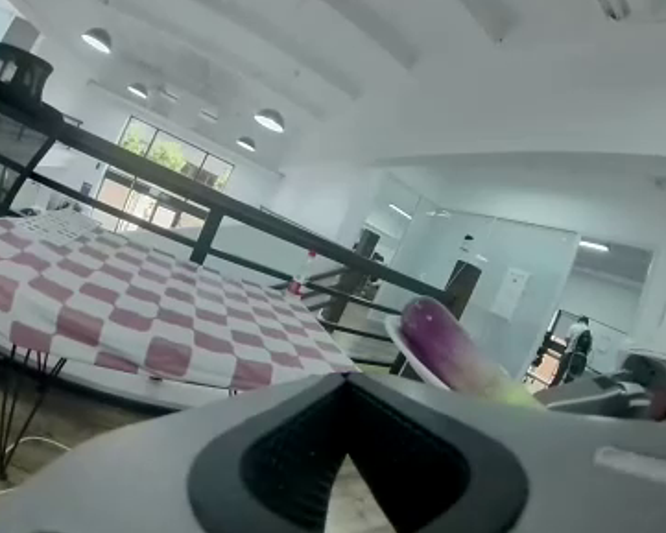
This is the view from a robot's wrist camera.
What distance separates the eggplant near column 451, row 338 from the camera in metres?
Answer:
~0.22 m
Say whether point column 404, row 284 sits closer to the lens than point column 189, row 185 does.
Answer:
No
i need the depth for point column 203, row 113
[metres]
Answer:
~5.91 m
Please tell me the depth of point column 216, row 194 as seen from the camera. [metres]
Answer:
~1.10 m
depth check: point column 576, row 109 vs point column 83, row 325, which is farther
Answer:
Point column 576, row 109
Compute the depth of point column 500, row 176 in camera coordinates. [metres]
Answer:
~3.45 m
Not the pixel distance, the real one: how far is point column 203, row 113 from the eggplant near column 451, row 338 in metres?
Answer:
~7.59 m
